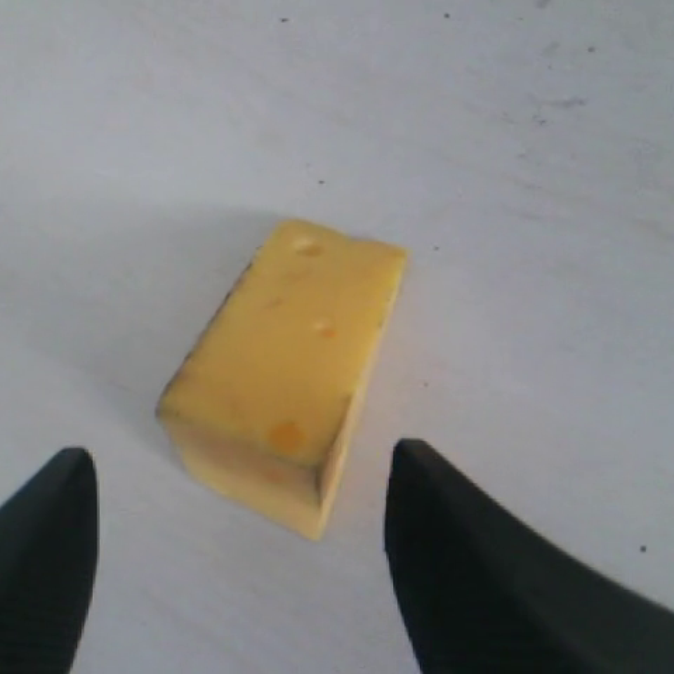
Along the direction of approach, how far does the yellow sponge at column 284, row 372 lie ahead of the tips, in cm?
1.7
